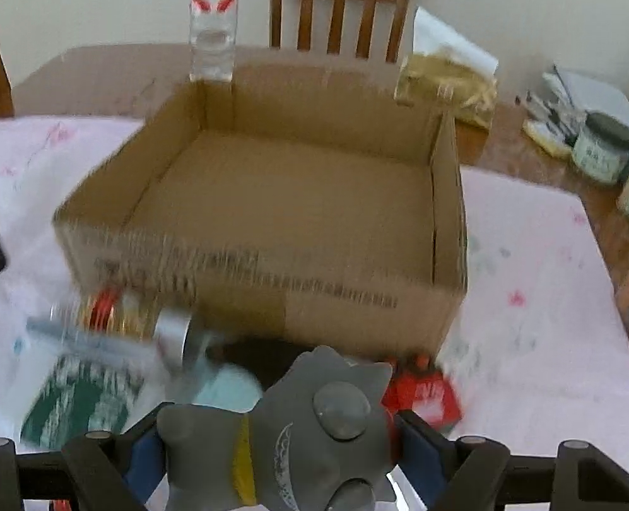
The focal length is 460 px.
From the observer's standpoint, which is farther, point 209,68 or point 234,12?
point 209,68

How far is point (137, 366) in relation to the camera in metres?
0.23

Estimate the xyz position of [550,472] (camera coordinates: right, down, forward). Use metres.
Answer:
(0.049, 0.043, 0.080)

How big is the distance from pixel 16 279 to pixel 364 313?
268 millimetres

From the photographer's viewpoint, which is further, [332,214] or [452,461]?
[332,214]

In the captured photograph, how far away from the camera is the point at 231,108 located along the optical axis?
452 millimetres

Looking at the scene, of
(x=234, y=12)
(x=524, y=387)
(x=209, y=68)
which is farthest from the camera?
(x=209, y=68)

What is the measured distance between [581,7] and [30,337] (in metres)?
1.51

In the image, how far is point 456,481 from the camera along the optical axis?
0.241 ft

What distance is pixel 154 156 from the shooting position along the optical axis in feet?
1.25

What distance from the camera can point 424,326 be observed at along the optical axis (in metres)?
0.26

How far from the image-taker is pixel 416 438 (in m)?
0.11

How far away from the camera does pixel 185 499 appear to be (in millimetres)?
107

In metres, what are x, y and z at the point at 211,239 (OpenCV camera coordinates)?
(-0.077, -0.013, 0.349)

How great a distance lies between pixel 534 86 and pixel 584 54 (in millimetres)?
208

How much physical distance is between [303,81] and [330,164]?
23.1 cm

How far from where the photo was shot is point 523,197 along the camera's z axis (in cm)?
46.0

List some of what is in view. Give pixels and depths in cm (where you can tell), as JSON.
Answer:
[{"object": "open cardboard box", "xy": [303, 202], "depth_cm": 39.4}, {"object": "chair", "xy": [341, 0], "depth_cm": 115.6}, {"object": "toy cat", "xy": [297, 441], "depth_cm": 10.6}, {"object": "water bottle", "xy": [213, 6]}]
